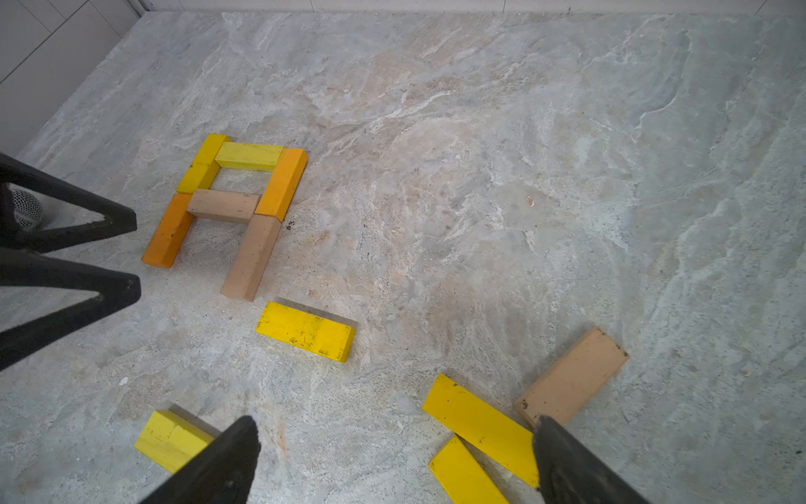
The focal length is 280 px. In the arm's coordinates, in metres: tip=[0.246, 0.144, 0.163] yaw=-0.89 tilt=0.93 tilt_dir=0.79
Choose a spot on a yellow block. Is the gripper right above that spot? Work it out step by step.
Yellow block: at (485, 427)
Where the gripper would land: (420, 423)
Error right in the picture ≈ 0.050 m
Error up in the picture ≈ -0.002 m
Picture right, in the arm's axes = (cos(yaw), sin(yaw)) = (cos(-0.89), sin(-0.89)) = (0.629, -0.777)
Picture up, in the arm's axes = (-sin(yaw), cos(yaw)) = (0.777, 0.629)
Move = error right * picture right + error up * picture up = 0.050 * (0.629, -0.777) + (-0.002) * (0.777, 0.629) = (0.030, -0.040) m
Target = tip + move = (0.246, 0.144) + (0.030, -0.040) = (0.276, 0.104) m
Length of the move = sqrt(0.030^2 + (-0.040)^2) = 0.050 m
Lined up (within 0.02 m)? 0.050 >= 0.02, so no
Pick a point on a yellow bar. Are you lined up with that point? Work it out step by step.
Yellow bar: at (172, 439)
Where the gripper would land: (420, 423)
Error right in the picture ≈ -0.213 m
Error up in the picture ≈ -0.014 m
Picture right, in the arm's axes = (cos(yaw), sin(yaw)) = (cos(-0.89), sin(-0.89)) = (0.629, -0.777)
Picture up, in the arm's axes = (-sin(yaw), cos(yaw)) = (0.777, 0.629)
Move = error right * picture right + error up * picture up = -0.213 * (0.629, -0.777) + (-0.014) * (0.777, 0.629) = (-0.145, 0.157) m
Target = tip + move = (0.246, 0.144) + (-0.145, 0.157) = (0.101, 0.301) m
Length of the move = sqrt((-0.145)^2 + 0.157^2) = 0.214 m
Lined up (within 0.02 m)? 0.214 >= 0.02, so no
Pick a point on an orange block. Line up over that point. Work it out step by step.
Orange block: at (174, 224)
Where the gripper would land: (420, 423)
Error right in the picture ≈ -0.285 m
Error up in the picture ≈ 0.196 m
Picture right, in the arm's axes = (cos(yaw), sin(yaw)) = (cos(-0.89), sin(-0.89)) = (0.629, -0.777)
Picture up, in the arm's axes = (-sin(yaw), cos(yaw)) = (0.777, 0.629)
Move = error right * picture right + error up * picture up = -0.285 * (0.629, -0.777) + 0.196 * (0.777, 0.629) = (-0.027, 0.345) m
Target = tip + move = (0.246, 0.144) + (-0.027, 0.345) = (0.219, 0.489) m
Length of the move = sqrt((-0.027)^2 + 0.345^2) = 0.346 m
Lined up before moving (within 0.02 m)? 0.346 >= 0.02, so no
